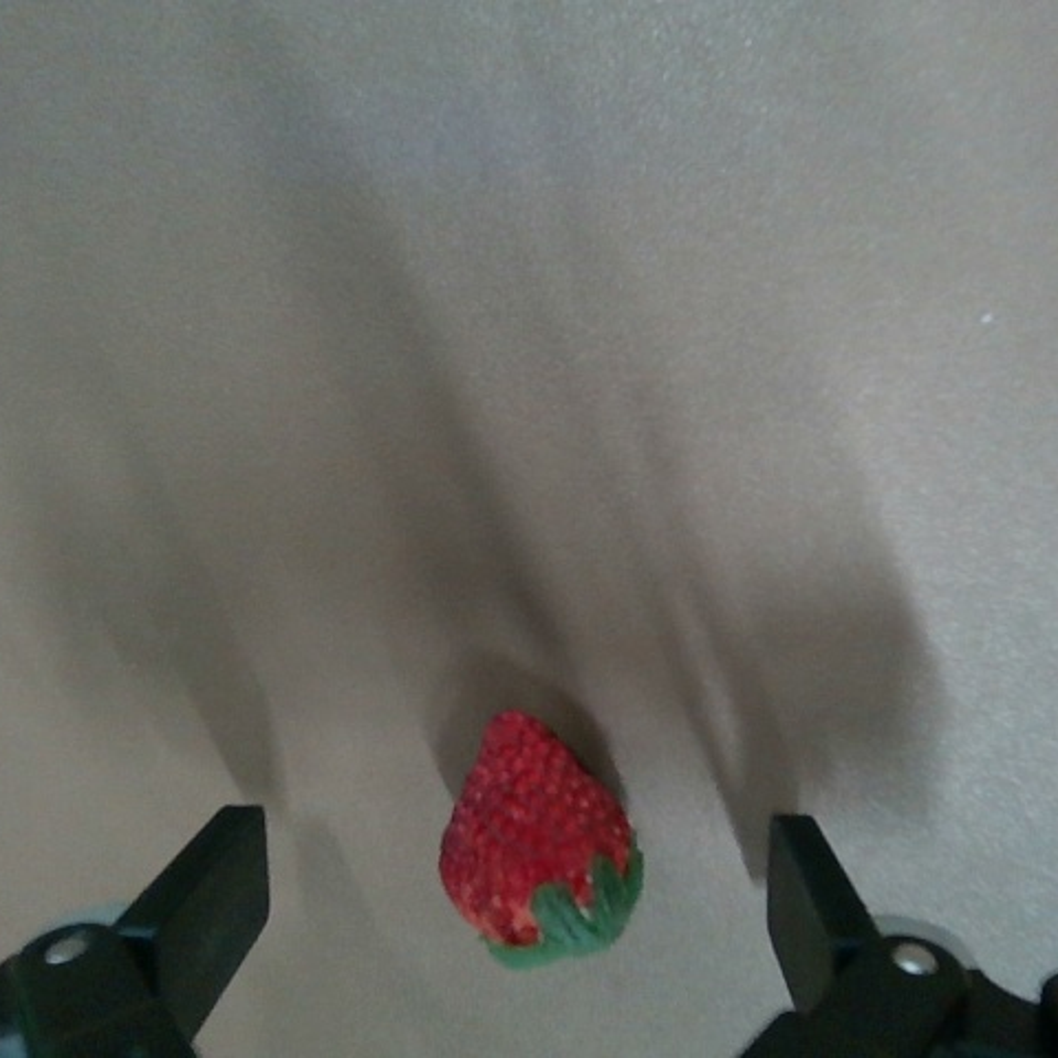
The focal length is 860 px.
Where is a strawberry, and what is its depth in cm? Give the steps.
Position in the image: (538, 858)
Endpoints: (466, 783), (613, 938)
Size in pixels = sqrt((613 - 466)^2 + (938 - 783)^2) = 214 px
Real size: about 3.5 cm
Depth = focal length * real size / size in pixels = 860 * 3.5 / 214 = 14.1 cm
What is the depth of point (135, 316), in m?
0.147
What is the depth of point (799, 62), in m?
0.123
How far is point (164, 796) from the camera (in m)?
0.167
